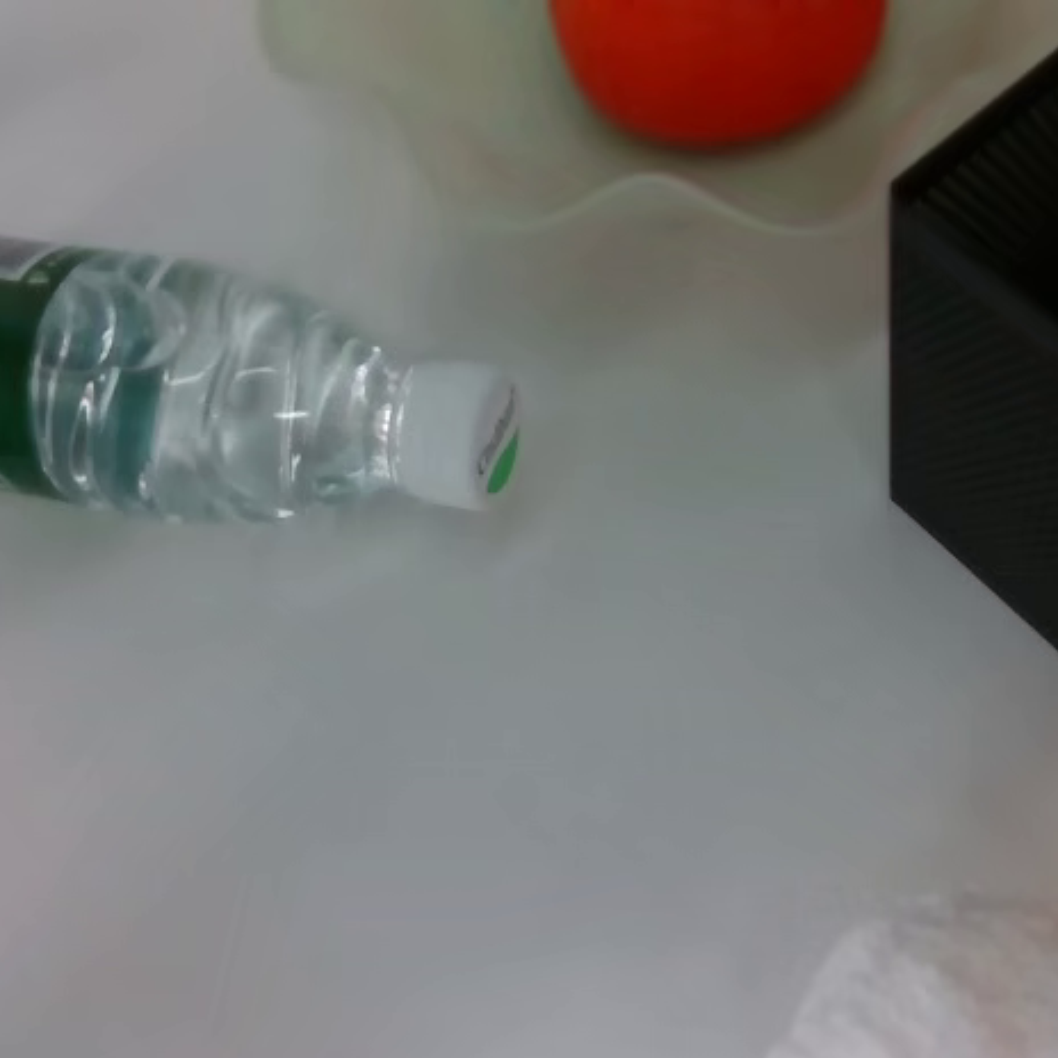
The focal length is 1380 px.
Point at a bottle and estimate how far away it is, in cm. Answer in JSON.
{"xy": [169, 388], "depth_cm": 30.0}
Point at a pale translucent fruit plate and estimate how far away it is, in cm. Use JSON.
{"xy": [468, 74], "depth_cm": 37.8}
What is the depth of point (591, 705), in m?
0.304
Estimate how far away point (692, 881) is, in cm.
28.5
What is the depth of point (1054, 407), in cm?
22.0
